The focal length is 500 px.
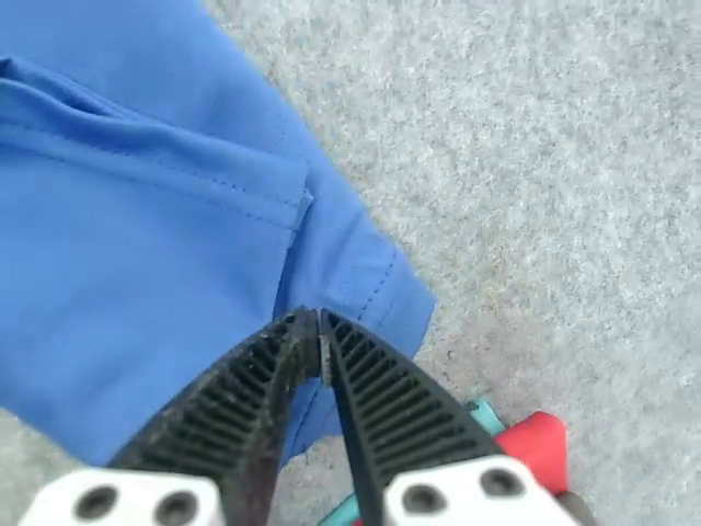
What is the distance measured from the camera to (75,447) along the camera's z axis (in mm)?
131

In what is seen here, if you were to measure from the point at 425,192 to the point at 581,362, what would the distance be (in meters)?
0.108

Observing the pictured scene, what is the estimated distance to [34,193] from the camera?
5.07 inches

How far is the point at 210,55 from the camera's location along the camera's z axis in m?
0.135

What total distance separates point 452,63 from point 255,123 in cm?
7.7

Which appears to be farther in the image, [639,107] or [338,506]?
[639,107]

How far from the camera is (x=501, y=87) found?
18.2cm

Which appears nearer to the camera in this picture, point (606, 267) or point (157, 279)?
point (157, 279)

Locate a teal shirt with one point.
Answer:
(481, 414)

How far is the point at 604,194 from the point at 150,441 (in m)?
0.194

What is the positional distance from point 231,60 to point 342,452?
0.135 metres

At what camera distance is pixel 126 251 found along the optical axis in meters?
0.136

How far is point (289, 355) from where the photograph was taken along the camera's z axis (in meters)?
0.115

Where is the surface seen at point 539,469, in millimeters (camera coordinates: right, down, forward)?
(70, 76, 178)

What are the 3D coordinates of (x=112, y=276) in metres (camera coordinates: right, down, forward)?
(-0.063, 0.005, 0.135)

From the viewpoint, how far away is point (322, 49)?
0.156 metres

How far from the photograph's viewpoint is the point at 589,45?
0.632ft

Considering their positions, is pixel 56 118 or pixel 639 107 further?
pixel 639 107
